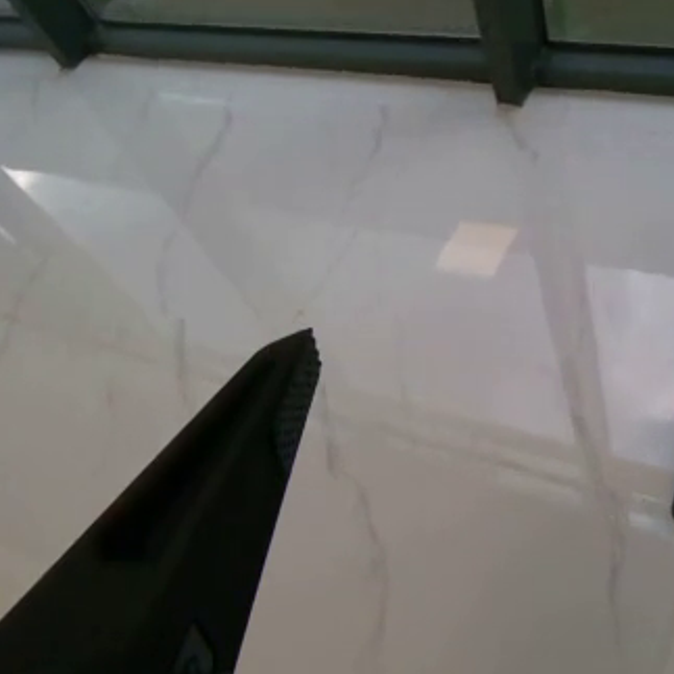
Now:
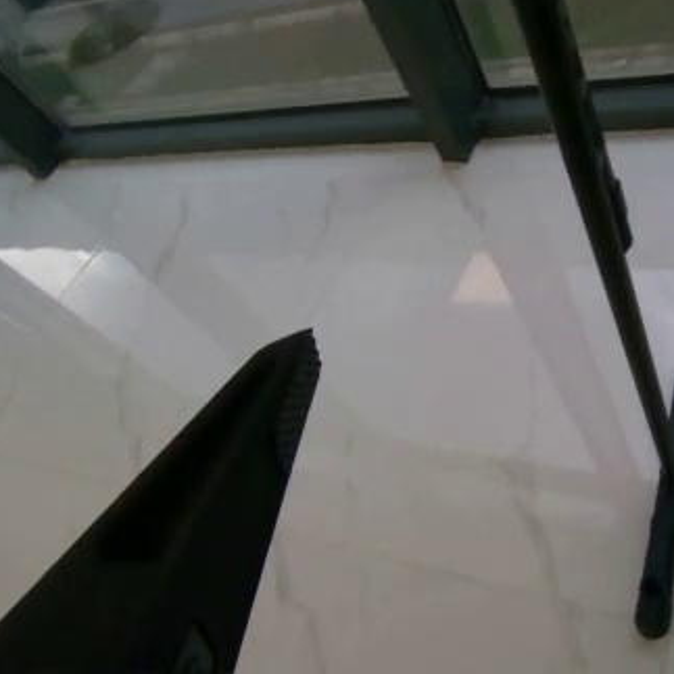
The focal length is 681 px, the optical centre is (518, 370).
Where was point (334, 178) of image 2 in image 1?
[387, 105]
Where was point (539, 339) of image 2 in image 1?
[588, 268]
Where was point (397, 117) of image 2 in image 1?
[458, 56]
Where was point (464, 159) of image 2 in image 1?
[518, 103]
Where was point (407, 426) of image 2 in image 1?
[459, 331]
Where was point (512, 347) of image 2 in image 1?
[562, 272]
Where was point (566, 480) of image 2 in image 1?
[611, 389]
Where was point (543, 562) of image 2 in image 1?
[588, 455]
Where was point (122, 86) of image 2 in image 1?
out of view
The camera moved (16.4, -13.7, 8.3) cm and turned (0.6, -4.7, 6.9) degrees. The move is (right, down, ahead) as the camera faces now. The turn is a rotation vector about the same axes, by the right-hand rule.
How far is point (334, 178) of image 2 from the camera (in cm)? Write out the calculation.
Same point in image 1: (387, 105)
Lens distortion: small
Without the rotation = (387, 105) rotated by (-0.6, 4.7, -6.9) degrees = (415, 131)
Parallax in x = 415 - 334 = 81 px
Pixels from centre = 415 - 518 = -103 px
Depth = (focal length * move right - pixels from centre * move ahead) / parallax = (681 * 16.4 - (-103) * 8.3) / 81 = (11168.4 - (-854.9)) / 81 = 12023.3 / 81 = 148.4 cm
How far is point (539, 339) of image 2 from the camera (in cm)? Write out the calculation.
Same point in image 1: (588, 268)
Lens distortion: small
Without the rotation = (588, 268) rotated by (-0.6, 4.7, -6.9) degrees = (632, 263)
Parallax in x = 632 - 539 = 93 px
Pixels from centre = 632 - 518 = 114 px
Depth = (focal length * move right - pixels from centre * move ahead) / parallax = (681 * 16.4 - 114 * 8.3) / 93 = (11168.4 - 946.2) / 93 = 10222.2 / 93 = 109.9 cm
